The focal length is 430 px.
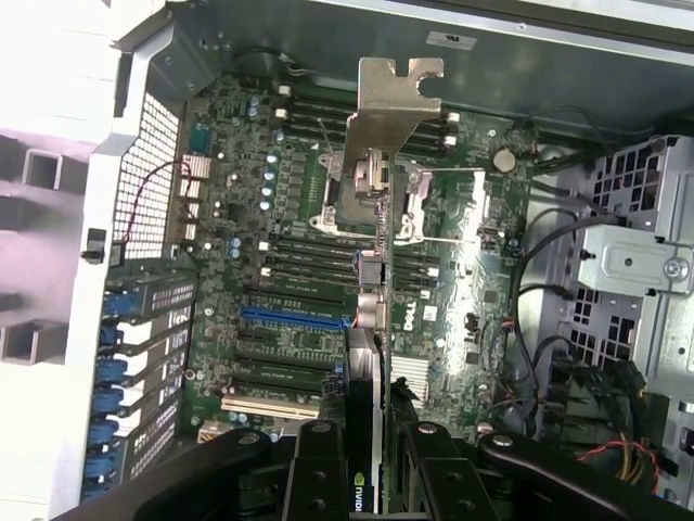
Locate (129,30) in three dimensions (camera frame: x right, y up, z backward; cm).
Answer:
(-11.8, 12.8, -23.0)

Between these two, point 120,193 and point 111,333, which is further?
point 111,333

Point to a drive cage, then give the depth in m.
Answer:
(640, 262), 0.308 m

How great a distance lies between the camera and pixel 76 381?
23.2 cm

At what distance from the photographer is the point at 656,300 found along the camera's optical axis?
0.31 meters

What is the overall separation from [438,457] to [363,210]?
0.30 metres

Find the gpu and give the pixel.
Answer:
[371, 326]

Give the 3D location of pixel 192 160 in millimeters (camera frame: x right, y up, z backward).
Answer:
(-125, 86, -346)

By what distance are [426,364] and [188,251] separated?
0.765 feet

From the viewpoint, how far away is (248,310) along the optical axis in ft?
1.25

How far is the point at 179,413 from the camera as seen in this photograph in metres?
0.38

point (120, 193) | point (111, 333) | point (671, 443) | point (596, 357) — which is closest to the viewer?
point (120, 193)

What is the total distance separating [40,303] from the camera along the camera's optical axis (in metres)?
0.39

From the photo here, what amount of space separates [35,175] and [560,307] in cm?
48.0

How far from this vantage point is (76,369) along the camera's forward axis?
0.23 m

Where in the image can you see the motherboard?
[293,206]

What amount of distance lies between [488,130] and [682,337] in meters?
0.22

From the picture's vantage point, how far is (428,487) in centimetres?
8.2

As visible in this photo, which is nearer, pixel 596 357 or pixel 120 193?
pixel 120 193

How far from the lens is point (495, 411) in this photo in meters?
0.39
